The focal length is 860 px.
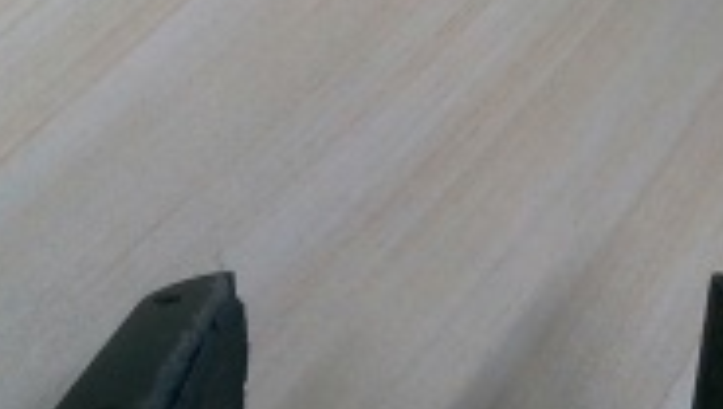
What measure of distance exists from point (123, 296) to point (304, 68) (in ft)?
0.17

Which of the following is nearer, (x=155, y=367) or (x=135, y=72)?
(x=155, y=367)

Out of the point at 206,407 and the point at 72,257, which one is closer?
the point at 206,407

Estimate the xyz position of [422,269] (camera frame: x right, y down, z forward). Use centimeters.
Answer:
(1.0, 1.1, 13.9)

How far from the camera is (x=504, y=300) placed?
138mm

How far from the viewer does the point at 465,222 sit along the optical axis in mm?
143

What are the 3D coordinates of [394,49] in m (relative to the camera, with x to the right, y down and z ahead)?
(0.006, -0.028, 0.157)

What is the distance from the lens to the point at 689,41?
0.541 feet

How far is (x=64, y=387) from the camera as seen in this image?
0.12 meters

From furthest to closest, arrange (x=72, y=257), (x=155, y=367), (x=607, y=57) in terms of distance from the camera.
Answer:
(x=607, y=57), (x=72, y=257), (x=155, y=367)

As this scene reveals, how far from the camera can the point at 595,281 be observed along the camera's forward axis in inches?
5.55

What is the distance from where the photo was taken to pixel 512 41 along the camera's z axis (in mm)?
161

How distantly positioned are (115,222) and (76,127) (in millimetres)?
18

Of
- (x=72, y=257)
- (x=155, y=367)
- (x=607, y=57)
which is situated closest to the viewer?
(x=155, y=367)

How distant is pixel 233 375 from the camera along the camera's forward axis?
9.4cm

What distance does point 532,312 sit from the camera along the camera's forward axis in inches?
5.42

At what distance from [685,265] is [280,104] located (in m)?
0.07

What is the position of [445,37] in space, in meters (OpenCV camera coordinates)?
(0.016, -0.030, 0.159)

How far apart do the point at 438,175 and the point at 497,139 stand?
0.01m

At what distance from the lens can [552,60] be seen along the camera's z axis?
160 mm

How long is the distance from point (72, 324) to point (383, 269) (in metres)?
0.05

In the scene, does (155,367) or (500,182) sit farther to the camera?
(500,182)
